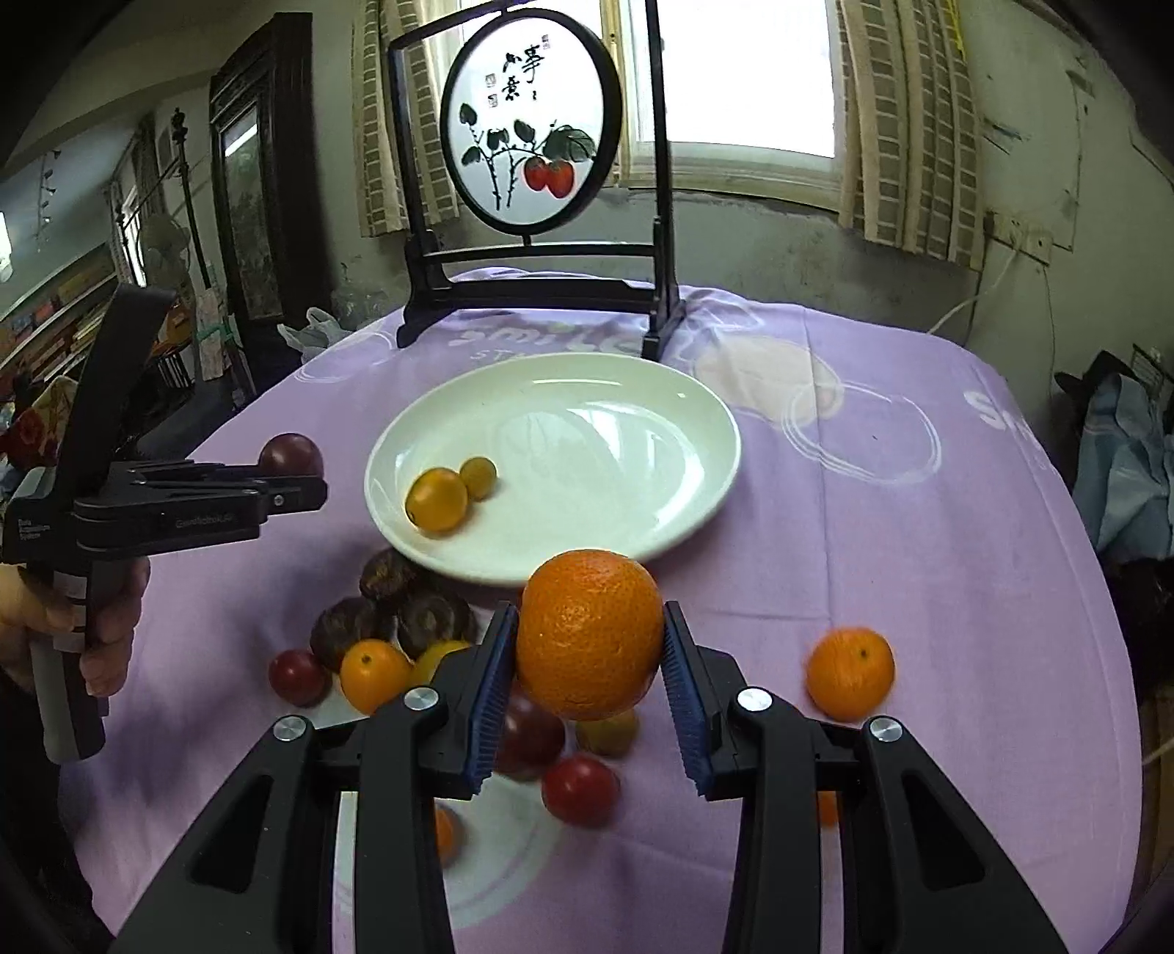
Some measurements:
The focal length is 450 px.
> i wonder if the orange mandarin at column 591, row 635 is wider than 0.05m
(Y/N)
N.
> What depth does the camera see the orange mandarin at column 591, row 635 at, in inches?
3.7in.
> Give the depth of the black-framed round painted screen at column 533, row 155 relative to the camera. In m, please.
0.391m.
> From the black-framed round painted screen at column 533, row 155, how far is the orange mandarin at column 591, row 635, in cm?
51.0cm.
